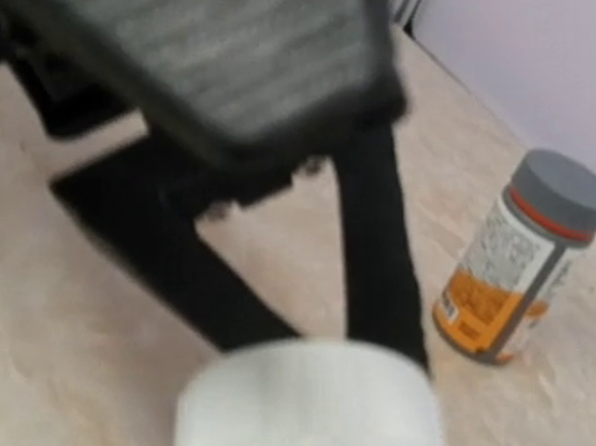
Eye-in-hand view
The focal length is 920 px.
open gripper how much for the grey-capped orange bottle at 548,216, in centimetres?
4.9 centimetres.
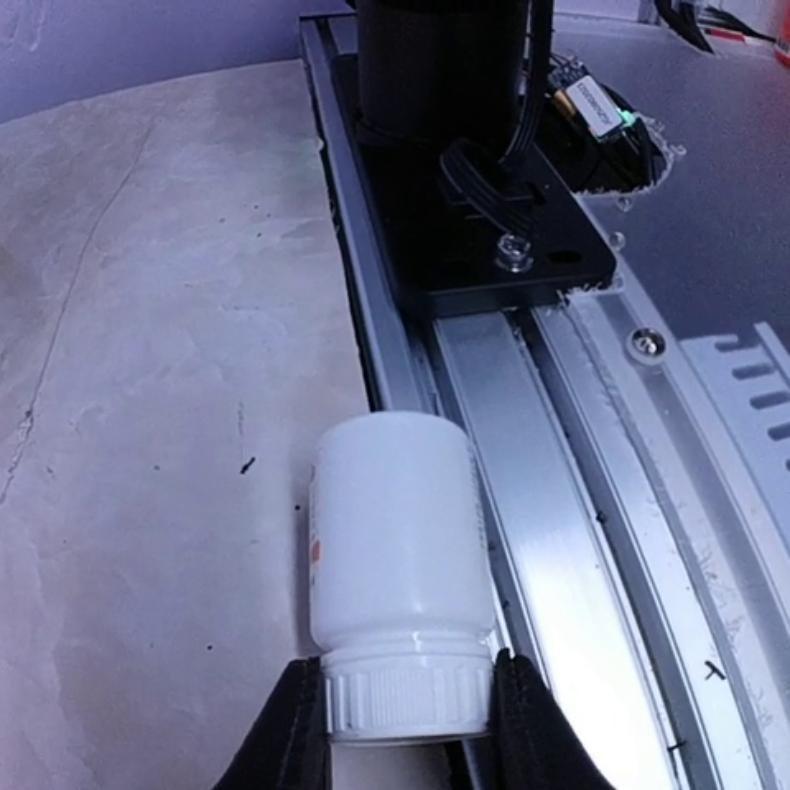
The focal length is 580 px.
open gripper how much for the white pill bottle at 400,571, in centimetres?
3.0 centimetres.
